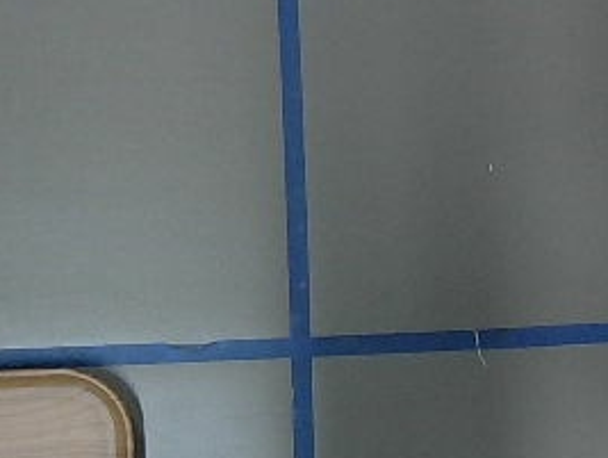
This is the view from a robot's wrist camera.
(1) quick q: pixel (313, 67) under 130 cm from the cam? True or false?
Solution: True
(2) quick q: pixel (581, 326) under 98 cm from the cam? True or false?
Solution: True
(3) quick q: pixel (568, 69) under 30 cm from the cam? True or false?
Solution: False
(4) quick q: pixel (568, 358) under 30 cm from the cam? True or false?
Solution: False
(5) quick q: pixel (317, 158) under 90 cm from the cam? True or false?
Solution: True
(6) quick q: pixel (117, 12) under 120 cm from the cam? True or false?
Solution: True
